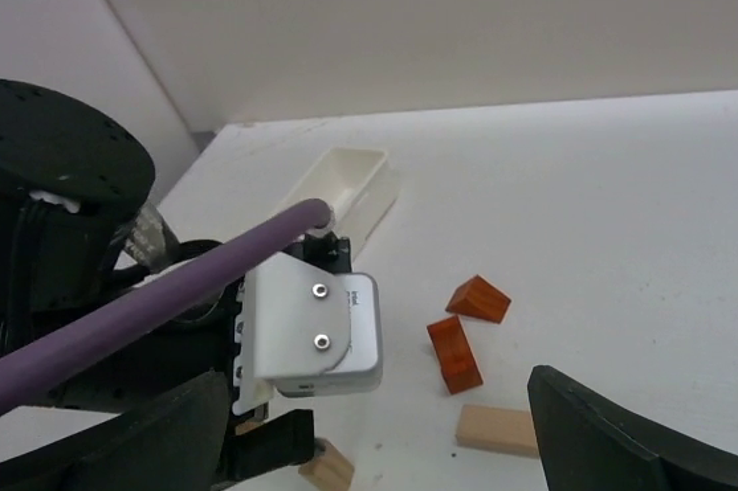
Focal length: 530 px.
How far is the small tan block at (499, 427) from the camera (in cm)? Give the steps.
True size: about 3.2 cm
Opposite edges: (496, 452), (502, 410)
Apparent size = sqrt((502 - 496)^2 + (452 - 410)^2) = 42 px
Distance = focal length * true size / apparent size = 530 * 3.2 / 42 = 40.4 cm
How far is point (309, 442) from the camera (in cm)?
22.6
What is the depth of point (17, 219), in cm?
14.9
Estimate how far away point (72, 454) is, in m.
0.086
